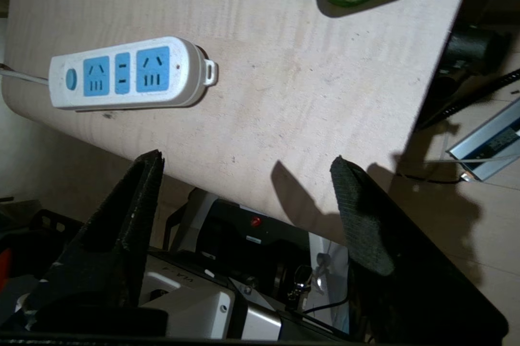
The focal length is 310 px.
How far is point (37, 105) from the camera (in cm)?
38.1
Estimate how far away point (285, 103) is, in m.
0.227
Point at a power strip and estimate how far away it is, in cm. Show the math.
Pixel: (151, 73)
Endpoints: (131, 42), (134, 107)
Size in pixels = √((134 − 131)² + (107 − 42)²) = 65 px
True size ≈ 5.3 cm
Depth = focal length × true size / size in pixels = 310 × 5.3 / 65 = 25.3 cm
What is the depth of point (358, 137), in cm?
20.3
